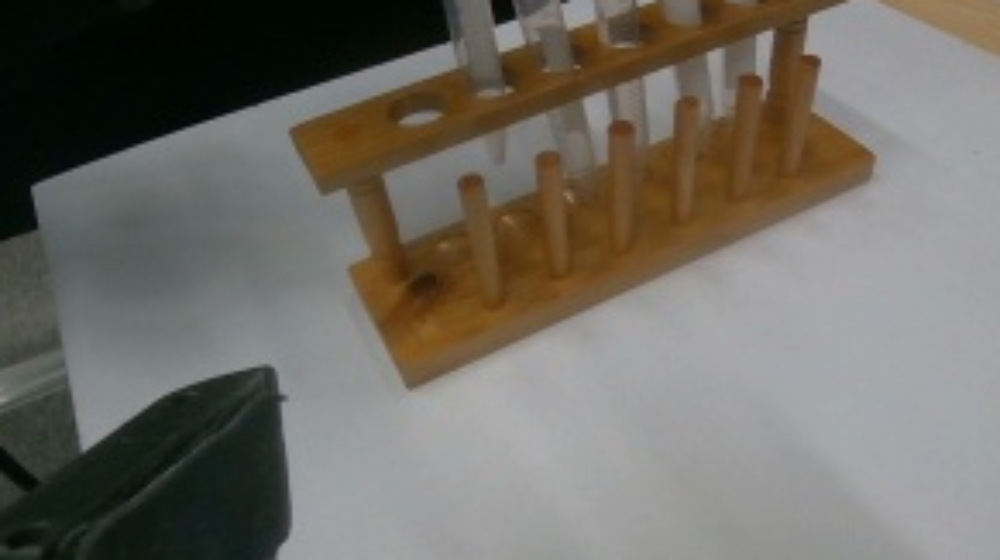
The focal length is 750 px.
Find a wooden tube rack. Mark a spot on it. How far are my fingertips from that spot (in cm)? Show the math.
Where the fingertips would meet: at (631, 396), depth ≈ 11.2 cm
Wooden tube rack: at (541, 255), depth ≈ 31.9 cm
Ahead = object depth − fingertip depth = 31.9 − 11.2 = 20.7 cm
Right of the fingertips ≈ -2.2 cm
Down from the fingertips ≈ -4.8 cm
Total distance = √(ahead² + right² + down²) = √(20.7² + (-2.2)² + (-4.8)²) = 21.4 cm
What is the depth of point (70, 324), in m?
0.333
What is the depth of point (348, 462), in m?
0.274
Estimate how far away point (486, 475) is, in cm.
26.7
